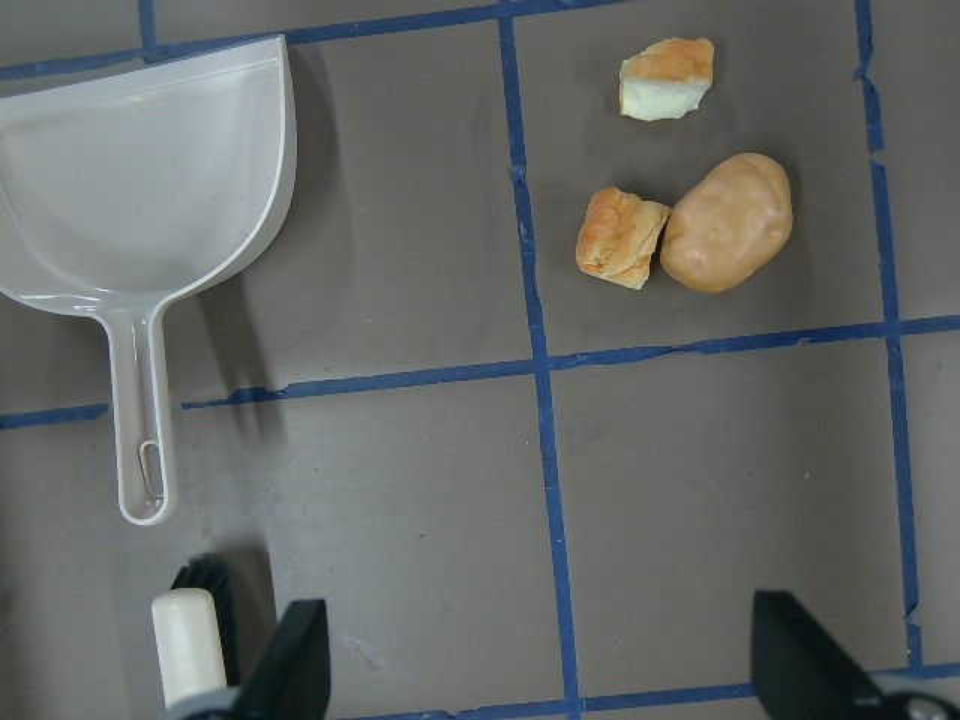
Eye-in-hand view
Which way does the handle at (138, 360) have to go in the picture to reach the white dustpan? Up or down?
up
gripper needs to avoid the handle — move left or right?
right
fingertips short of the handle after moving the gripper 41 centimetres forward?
no
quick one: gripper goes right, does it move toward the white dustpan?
no
